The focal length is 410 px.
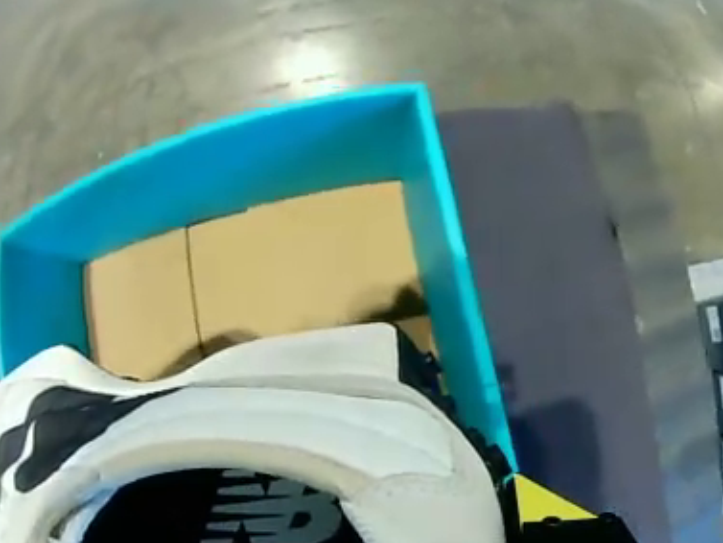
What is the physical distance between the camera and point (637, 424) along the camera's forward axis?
32.3 cm

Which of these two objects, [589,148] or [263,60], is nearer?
[589,148]

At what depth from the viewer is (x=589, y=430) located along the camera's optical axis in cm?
32.6

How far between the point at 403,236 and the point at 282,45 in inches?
51.91

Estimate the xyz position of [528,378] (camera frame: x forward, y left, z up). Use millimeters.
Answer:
(339, -152, -99)

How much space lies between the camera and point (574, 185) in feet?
1.215

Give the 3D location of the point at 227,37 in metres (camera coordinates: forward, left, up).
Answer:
(1.352, 0.601, 0.913)

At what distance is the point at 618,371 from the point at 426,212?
0.261 meters

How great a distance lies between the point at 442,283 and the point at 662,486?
359 millimetres

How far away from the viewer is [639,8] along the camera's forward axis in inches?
53.96

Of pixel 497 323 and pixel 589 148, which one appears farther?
pixel 589 148

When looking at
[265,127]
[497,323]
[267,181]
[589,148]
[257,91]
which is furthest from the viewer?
[257,91]

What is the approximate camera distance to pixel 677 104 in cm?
126.3

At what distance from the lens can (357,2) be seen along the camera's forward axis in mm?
1361

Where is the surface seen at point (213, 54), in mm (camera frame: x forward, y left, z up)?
(1340, 633, 830)

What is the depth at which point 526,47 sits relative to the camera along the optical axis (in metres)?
1.307

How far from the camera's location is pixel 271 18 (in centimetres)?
136.1

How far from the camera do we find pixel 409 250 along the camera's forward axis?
35.8cm

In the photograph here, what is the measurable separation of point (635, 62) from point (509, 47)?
609mm

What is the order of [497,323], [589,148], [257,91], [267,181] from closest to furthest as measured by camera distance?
1. [267,181]
2. [497,323]
3. [589,148]
4. [257,91]

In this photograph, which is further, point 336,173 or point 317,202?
point 317,202

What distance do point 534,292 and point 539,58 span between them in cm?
135.7

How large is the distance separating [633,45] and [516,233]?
172.2 cm
